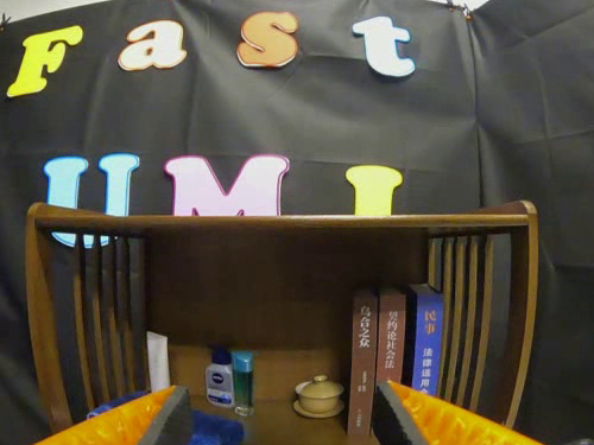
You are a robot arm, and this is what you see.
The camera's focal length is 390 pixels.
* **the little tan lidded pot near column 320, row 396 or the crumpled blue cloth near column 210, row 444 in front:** the crumpled blue cloth
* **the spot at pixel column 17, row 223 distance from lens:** 100 cm
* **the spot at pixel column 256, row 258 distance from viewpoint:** 70 cm
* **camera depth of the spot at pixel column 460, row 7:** 137 cm
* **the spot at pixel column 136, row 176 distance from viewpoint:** 110 cm
